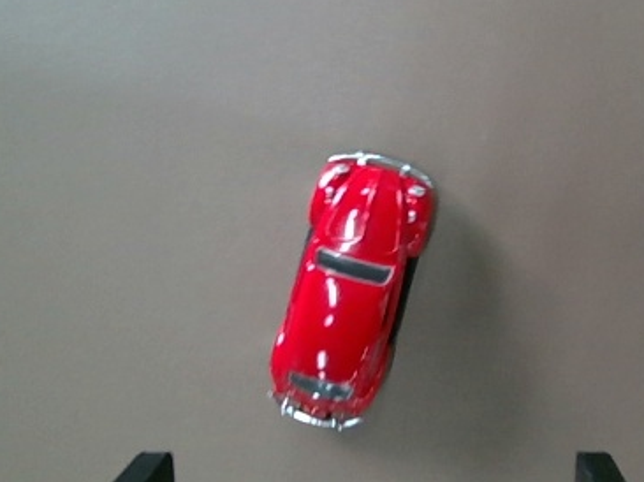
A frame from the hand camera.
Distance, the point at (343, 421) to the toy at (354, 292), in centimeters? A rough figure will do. The direct distance between the point at (343, 421) and the toy at (354, 292) works out to 6 centimeters.
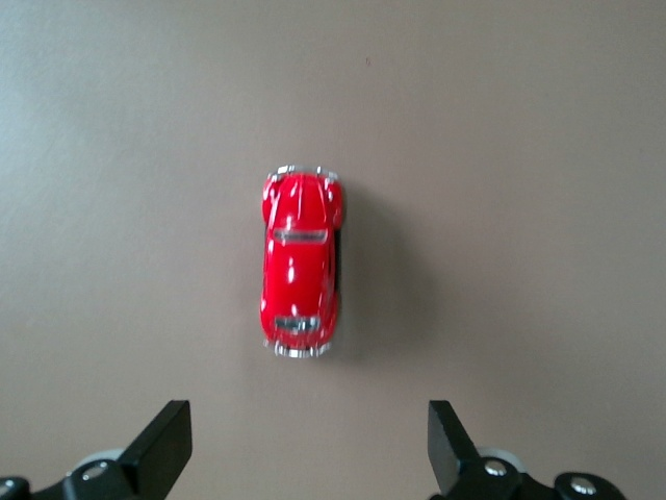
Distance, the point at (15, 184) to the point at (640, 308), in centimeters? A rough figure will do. The direct distance between the point at (15, 184) and the point at (640, 308) works out to 41 centimeters.
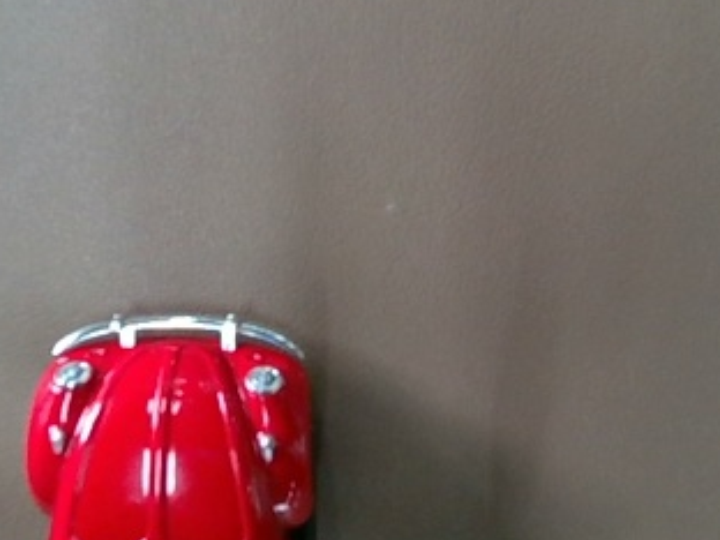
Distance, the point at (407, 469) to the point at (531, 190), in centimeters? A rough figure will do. The direct distance between the point at (407, 469) and the point at (531, 190) works out to 5 centimeters.
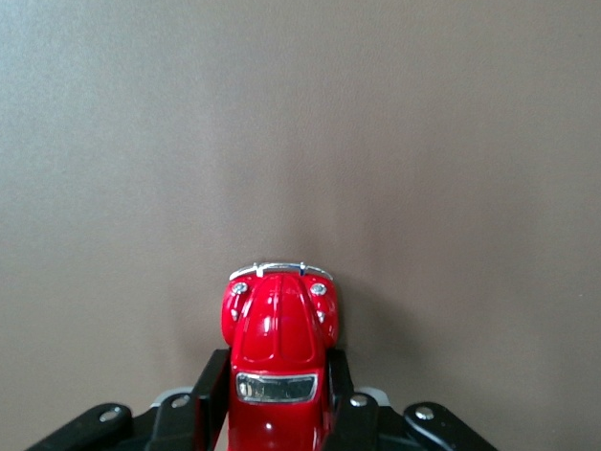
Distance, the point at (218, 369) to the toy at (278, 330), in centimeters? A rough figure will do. The direct distance between the point at (218, 369) and the toy at (278, 330) works out to 3 centimeters.
